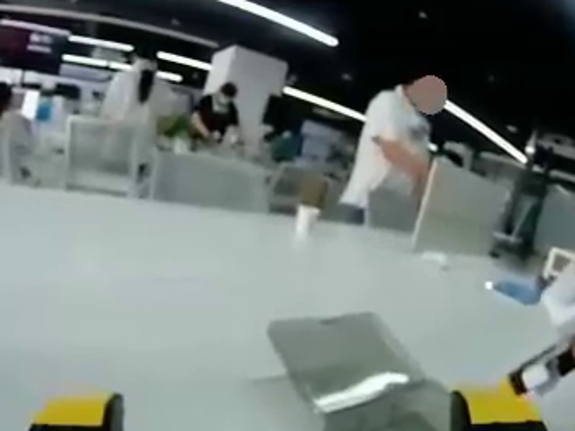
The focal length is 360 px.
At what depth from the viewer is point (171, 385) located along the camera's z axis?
0.333 m

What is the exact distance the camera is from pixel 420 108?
1739 mm

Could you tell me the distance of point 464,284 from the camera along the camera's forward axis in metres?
1.036

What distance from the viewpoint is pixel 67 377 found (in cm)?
28.7

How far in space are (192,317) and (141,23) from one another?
17.860ft

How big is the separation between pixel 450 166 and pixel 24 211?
1.407m

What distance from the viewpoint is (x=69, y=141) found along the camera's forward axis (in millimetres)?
1679

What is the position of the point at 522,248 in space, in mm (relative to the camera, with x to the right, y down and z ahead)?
(1432, 180, 1879)

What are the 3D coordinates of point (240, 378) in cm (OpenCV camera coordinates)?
(-5.2, 18.2, 37.6)

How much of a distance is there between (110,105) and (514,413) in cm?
262.3

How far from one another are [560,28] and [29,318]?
3720mm

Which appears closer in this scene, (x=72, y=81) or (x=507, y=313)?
(x=507, y=313)

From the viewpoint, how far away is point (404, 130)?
1737 mm

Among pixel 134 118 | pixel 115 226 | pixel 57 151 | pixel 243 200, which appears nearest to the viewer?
pixel 115 226

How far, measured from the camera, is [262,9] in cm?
352.5

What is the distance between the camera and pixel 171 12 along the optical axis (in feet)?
15.050

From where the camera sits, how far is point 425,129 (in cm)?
179.3

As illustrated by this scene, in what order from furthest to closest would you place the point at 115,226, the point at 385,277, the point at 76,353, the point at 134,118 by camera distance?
the point at 134,118 → the point at 385,277 → the point at 115,226 → the point at 76,353

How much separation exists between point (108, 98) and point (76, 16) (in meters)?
3.233

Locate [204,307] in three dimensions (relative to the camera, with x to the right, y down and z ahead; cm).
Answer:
(-12.5, 13.6, 52.6)

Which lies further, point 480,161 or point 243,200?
point 480,161

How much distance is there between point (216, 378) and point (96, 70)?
562.3 cm

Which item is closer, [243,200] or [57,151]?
[243,200]
